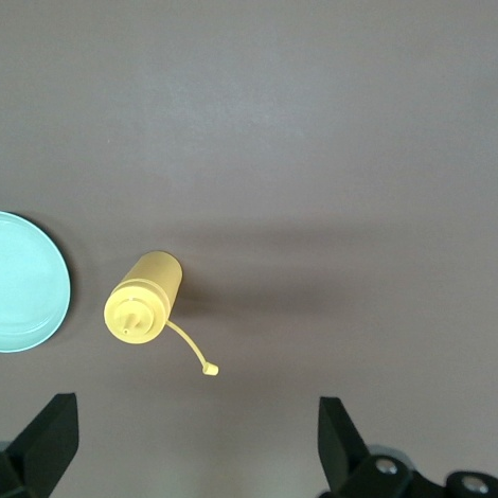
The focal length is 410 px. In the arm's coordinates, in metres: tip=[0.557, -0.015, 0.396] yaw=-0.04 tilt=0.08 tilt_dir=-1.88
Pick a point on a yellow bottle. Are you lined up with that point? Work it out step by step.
Yellow bottle: pixel (138, 307)
Going straight down, the gripper lands at: (224, 242)
Offset right in the picture ≈ -0.082 m
Offset up in the picture ≈ -0.035 m
Picture right, in the arm's axes = (cos(yaw), sin(yaw)) = (cos(-0.04), sin(-0.04)) = (0.999, -0.040)
Picture up, in the arm's axes = (-sin(yaw), cos(yaw)) = (0.040, 0.999)
Move = offset right × picture right + offset up × picture up = -0.082 × (0.999, -0.040) + (-0.035) × (0.040, 0.999) = (-0.083, -0.032) m
Goal = tip + move = (0.557, -0.015) + (-0.083, -0.032) = (0.474, -0.047) m
Distance to move = √((-0.083)² + (-0.032)²) = 0.089 m
Lined up (within 0.02 m)? 0.089 ≥ 0.02, so no
